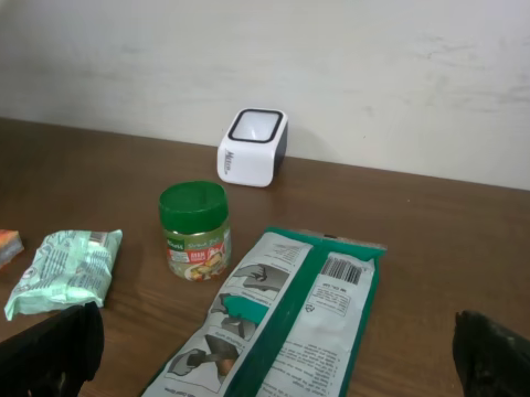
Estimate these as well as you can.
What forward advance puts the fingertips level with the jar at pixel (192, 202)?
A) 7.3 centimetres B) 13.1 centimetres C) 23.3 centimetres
C) 23.3 centimetres
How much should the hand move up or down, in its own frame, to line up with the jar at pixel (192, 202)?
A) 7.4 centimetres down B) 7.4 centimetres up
A) 7.4 centimetres down
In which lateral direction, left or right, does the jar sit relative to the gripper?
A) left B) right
A) left
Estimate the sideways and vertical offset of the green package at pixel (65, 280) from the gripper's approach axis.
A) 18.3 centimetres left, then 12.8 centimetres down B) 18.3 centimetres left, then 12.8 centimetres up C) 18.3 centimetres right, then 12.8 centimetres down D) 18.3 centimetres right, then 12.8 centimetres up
A) 18.3 centimetres left, then 12.8 centimetres down
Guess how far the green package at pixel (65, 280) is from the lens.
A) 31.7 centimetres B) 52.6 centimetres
A) 31.7 centimetres
